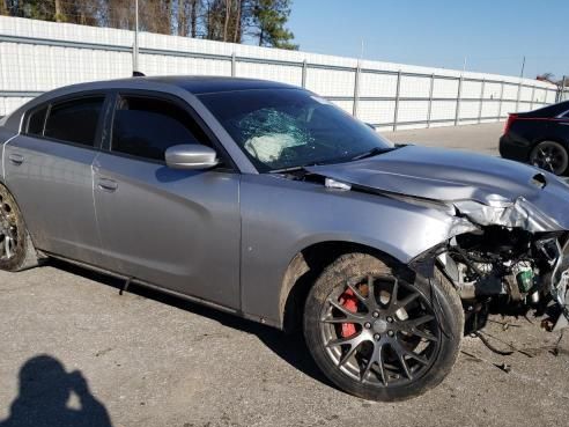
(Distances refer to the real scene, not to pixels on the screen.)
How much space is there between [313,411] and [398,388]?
1.49ft

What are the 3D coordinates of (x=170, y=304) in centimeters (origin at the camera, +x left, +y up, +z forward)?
(85, -68, 438)

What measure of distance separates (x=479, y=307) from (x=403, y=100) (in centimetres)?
2021

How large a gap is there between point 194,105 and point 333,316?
5.20ft

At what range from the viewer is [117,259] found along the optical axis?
4.04m

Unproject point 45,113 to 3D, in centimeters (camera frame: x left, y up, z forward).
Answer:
(187, 78, 470)

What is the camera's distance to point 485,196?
305cm

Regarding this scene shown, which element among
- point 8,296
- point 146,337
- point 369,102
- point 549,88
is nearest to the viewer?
point 146,337

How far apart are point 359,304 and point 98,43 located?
448 inches

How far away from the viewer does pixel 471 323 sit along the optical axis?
10.6 feet

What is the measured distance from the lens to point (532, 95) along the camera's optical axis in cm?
3800

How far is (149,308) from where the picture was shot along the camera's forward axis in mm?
4318

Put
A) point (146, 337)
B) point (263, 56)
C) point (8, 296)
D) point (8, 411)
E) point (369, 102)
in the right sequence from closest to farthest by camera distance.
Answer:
point (8, 411) → point (146, 337) → point (8, 296) → point (263, 56) → point (369, 102)

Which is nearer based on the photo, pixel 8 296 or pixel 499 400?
pixel 499 400

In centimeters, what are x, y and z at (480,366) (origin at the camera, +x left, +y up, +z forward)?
(-119, -92, 351)

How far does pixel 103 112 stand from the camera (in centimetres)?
421

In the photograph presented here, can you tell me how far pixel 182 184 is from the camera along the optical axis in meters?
3.60

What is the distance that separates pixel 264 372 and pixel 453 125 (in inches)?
998

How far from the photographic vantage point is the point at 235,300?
349cm

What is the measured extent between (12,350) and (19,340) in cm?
13

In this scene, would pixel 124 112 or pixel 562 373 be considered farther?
pixel 124 112

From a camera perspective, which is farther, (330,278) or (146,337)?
(146,337)

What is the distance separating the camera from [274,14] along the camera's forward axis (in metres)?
41.1
